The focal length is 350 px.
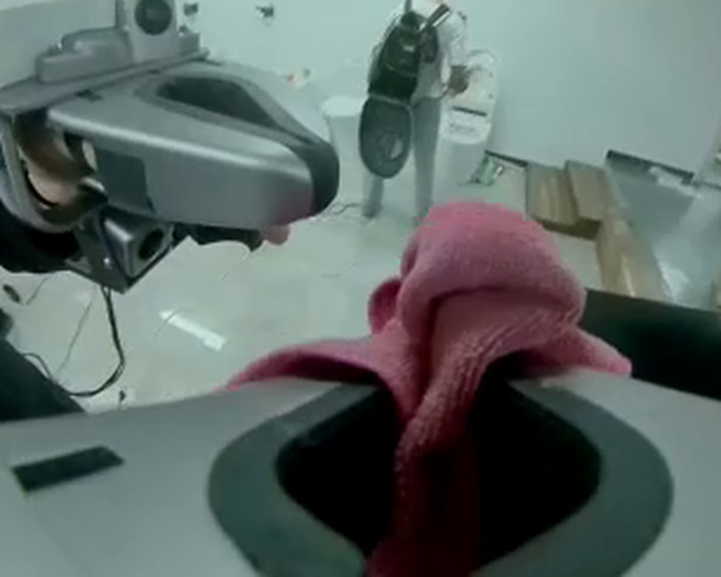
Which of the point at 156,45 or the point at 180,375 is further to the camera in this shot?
the point at 180,375

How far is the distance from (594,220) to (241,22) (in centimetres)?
389.6

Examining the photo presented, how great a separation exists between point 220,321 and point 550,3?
3.18m

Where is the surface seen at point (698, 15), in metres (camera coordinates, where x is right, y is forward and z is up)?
(2.652, 1.439, 2.011)

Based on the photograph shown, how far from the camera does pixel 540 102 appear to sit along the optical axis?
251.8 cm

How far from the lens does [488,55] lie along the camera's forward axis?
2.36 metres

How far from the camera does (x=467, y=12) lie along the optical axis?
2.24m

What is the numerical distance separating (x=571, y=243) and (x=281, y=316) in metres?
1.84

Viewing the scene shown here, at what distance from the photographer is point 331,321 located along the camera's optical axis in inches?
71.27

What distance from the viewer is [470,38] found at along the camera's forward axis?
7.827ft

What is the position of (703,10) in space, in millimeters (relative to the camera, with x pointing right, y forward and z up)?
(2681, 1394, 2039)

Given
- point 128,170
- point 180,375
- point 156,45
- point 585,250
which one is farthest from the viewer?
point 585,250

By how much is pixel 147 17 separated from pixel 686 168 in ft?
12.89

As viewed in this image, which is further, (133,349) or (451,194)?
(451,194)

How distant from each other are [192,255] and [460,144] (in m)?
2.00

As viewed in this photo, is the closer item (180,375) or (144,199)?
(144,199)

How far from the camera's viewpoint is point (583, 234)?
6.961 ft

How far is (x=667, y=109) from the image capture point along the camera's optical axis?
2.08 meters

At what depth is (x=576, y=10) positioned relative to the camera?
73.83 inches

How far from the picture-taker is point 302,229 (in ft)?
7.45

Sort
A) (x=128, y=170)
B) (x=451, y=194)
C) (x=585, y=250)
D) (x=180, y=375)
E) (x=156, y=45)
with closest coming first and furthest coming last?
1. (x=128, y=170)
2. (x=156, y=45)
3. (x=180, y=375)
4. (x=585, y=250)
5. (x=451, y=194)

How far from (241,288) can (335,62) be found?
95.04 inches

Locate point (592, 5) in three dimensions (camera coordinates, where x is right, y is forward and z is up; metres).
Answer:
(1.771, 1.793, 2.139)
